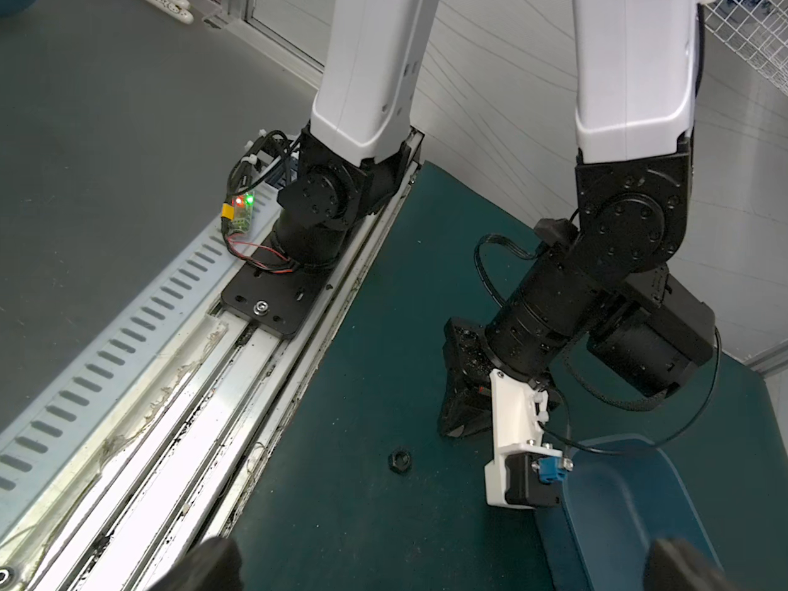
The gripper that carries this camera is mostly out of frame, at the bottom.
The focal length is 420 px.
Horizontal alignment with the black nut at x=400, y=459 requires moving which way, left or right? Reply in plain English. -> Relative to the gripper, the black nut at x=400, y=459 is on the left.
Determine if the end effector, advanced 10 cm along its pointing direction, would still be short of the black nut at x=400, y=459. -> yes
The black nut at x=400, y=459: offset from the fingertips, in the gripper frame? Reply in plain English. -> The hand-frame displacement from the fingertips to the black nut at x=400, y=459 is 3.4 cm left, 19.2 cm down and 23.6 cm forward.
